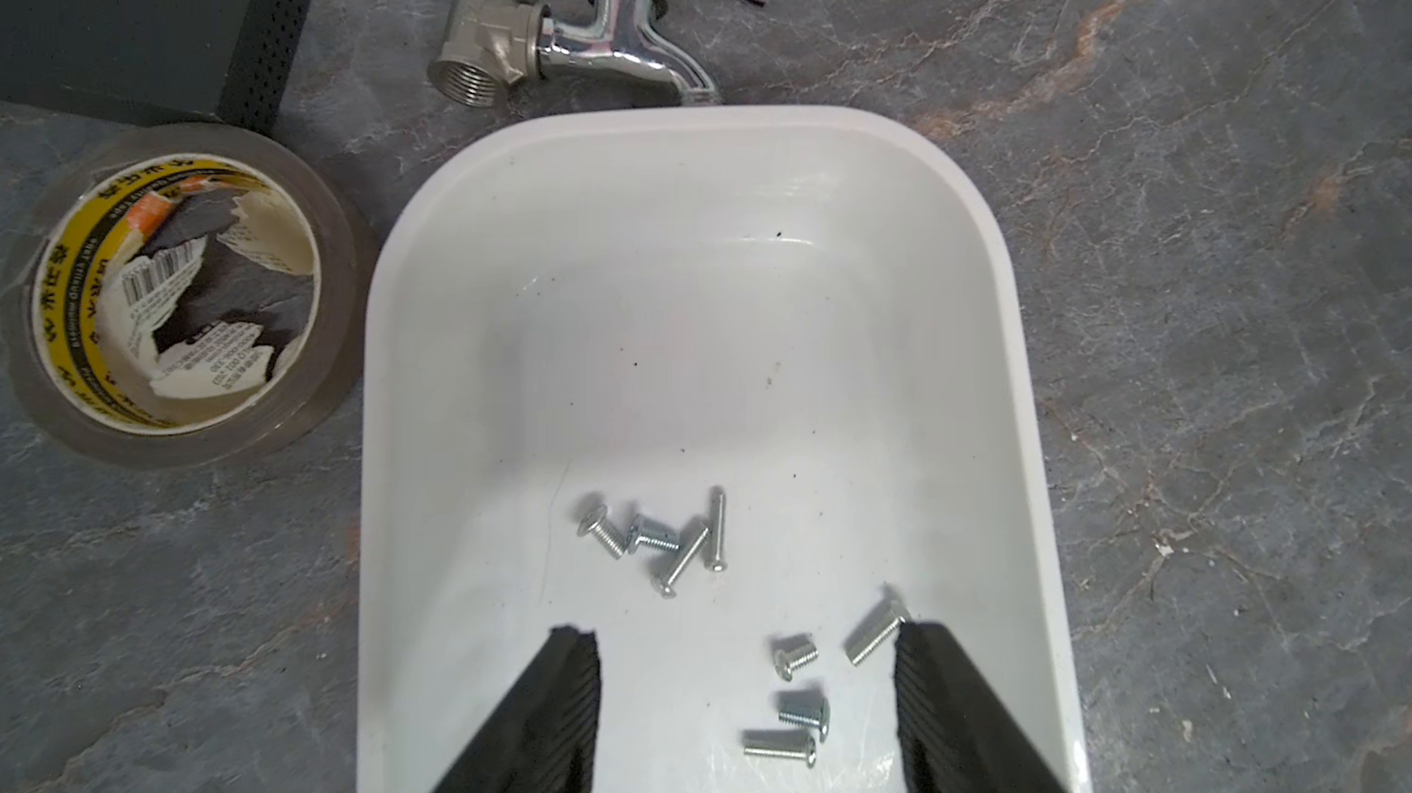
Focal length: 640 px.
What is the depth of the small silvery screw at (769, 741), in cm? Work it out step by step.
True size: about 2.3 cm
Edge pixels: (743, 736), (815, 751)
Size in pixels = sqrt((815 - 743)^2 + (751 - 736)^2) = 74 px
Depth = focal length * true size / size in pixels = 640 * 2.3 / 74 = 19.9 cm
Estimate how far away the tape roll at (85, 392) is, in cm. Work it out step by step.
True size: about 9.8 cm
Edge pixels: (160, 467), (209, 124)
Size in pixels = sqrt((209 - 160)^2 + (467 - 124)^2) = 346 px
Depth = focal length * true size / size in pixels = 640 * 9.8 / 346 = 18.1 cm
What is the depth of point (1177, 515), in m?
0.228
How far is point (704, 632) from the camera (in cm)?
20.4
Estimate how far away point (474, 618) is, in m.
0.188
